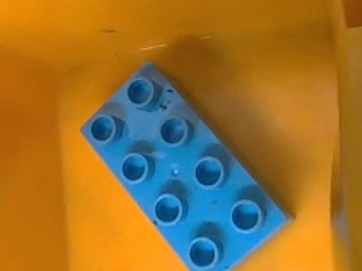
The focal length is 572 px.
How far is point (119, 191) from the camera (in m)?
0.20
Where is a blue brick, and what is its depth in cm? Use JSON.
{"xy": [187, 174], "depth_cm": 16.8}
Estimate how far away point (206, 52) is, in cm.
18.5
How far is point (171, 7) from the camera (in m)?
0.16
